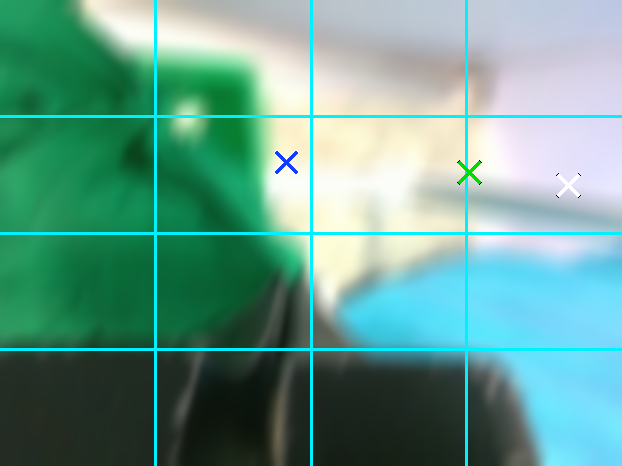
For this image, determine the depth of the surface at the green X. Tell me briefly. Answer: 54.8 cm or so.
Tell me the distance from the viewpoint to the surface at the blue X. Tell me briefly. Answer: Looks like 33.3 cm.
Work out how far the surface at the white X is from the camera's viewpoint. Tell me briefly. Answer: I'd say 52.5 cm.
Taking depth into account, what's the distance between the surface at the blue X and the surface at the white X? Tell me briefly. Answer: Straight line: 42.7 cm.
